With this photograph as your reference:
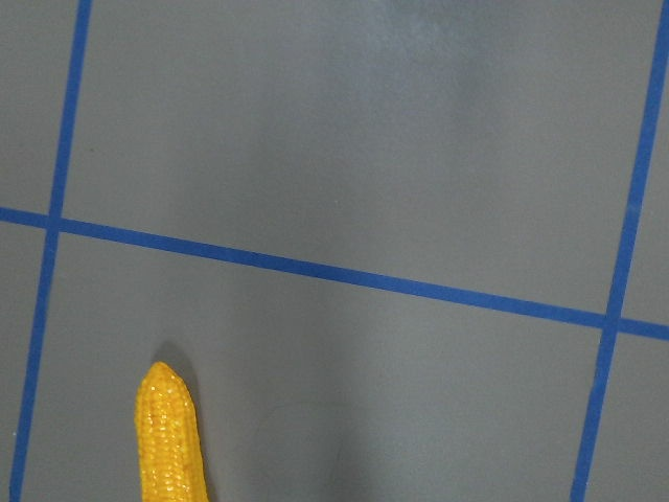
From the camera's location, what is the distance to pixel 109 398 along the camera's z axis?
35.3 centimetres

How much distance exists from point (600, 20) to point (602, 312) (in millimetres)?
196

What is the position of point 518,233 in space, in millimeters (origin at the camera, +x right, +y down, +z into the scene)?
(126, -11, 330)

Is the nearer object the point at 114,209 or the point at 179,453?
the point at 179,453

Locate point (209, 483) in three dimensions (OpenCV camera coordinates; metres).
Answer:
(-0.091, 0.171, 0.351)

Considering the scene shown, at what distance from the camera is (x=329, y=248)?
339 mm

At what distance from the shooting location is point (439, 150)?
0.331m

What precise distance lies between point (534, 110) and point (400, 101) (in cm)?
9.0

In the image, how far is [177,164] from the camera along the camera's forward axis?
34.3cm

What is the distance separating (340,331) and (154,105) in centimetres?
20.8

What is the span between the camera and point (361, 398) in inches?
13.42

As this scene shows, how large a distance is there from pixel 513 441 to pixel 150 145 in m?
0.330

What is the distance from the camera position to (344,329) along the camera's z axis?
0.340 meters

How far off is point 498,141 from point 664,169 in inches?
4.40

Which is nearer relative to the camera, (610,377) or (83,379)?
(610,377)

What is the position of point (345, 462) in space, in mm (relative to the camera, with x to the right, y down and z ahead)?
(8, 152, 344)

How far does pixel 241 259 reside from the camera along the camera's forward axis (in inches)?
13.48

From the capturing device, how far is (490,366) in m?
0.334

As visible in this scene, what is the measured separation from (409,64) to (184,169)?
0.173 m

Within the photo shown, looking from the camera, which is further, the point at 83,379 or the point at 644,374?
the point at 83,379

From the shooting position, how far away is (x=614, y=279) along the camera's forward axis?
0.327 m
